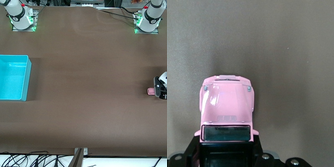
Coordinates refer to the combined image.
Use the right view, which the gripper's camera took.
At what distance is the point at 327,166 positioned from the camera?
0.670ft

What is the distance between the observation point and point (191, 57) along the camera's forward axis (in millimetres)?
164

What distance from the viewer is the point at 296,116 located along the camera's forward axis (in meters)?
0.19

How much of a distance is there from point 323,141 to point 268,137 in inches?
2.65

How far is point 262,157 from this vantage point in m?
0.12

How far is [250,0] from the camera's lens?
168 millimetres

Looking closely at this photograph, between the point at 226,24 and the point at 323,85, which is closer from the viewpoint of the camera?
the point at 226,24

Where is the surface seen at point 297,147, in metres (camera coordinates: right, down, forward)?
(0.055, 0.075, 0.195)

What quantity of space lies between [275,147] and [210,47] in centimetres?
13.5

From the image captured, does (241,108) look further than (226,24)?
No

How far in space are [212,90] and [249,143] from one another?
5.5cm

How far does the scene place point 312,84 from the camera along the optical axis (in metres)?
0.19

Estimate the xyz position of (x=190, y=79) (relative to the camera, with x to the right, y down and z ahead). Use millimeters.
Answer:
(-64, -5, 166)

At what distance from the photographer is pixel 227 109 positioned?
0.14 metres

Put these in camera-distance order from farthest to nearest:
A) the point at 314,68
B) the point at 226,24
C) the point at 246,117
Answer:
the point at 314,68 → the point at 226,24 → the point at 246,117

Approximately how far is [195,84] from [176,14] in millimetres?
75

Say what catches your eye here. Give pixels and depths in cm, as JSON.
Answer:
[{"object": "pink jeep toy", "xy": [227, 105], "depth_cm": 14.4}]

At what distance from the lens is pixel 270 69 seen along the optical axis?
180 mm
